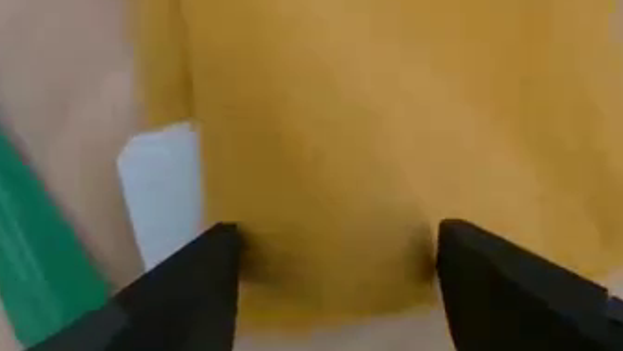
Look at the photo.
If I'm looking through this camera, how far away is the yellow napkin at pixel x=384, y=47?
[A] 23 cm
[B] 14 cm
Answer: [B] 14 cm
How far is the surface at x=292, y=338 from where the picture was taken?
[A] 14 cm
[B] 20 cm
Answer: [A] 14 cm
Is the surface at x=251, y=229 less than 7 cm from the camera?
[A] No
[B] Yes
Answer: [A] No
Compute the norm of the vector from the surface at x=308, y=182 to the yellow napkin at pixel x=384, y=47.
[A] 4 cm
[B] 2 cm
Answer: [A] 4 cm
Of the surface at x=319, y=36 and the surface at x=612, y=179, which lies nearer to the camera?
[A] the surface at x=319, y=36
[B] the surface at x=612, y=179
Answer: [A] the surface at x=319, y=36
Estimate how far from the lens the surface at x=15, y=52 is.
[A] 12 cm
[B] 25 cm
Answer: [A] 12 cm
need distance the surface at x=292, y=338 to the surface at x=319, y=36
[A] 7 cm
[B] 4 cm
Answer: [A] 7 cm
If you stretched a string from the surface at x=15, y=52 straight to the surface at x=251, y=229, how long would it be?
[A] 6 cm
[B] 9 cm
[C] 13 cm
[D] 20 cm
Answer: [A] 6 cm
